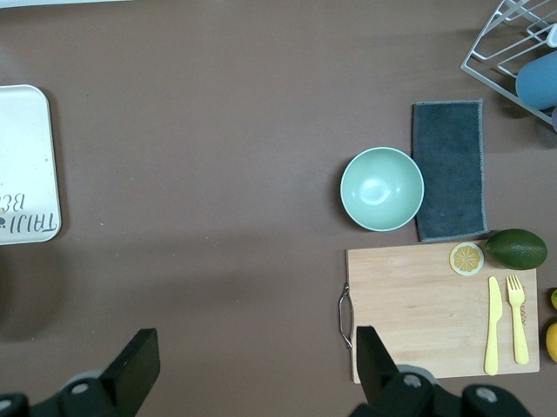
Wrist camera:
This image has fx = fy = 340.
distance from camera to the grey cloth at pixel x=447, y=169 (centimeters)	57.9
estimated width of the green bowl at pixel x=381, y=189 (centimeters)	13.4
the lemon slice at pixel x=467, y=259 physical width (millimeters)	59
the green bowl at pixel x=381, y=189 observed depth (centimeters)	57.2
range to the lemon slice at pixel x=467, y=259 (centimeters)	57.4
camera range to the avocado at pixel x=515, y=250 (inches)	20.3
